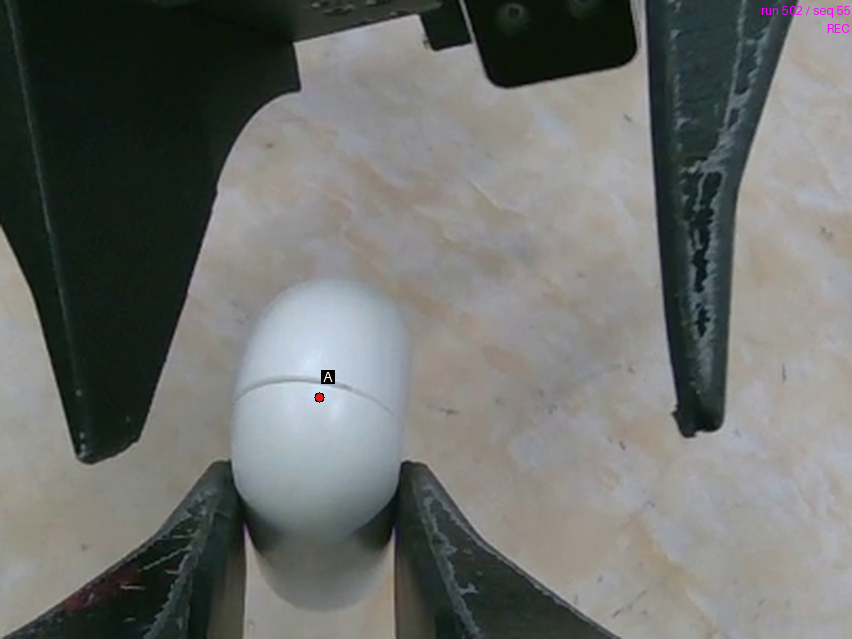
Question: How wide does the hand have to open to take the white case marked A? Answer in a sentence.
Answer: The true width of the white case marked A is 24 mm.

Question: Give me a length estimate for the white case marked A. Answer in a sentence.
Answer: The longest visible dimension of the white case marked A is 49 mm.

